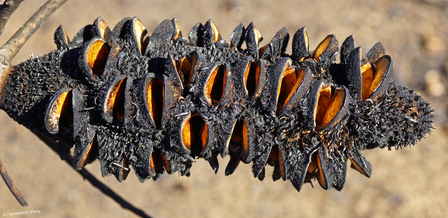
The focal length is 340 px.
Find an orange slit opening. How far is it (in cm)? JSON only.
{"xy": [156, 99], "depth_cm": 12.3}
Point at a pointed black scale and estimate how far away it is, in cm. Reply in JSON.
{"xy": [355, 74], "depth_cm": 11.9}
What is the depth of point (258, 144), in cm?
11.9
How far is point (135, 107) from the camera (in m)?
0.12
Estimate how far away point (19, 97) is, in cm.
13.3
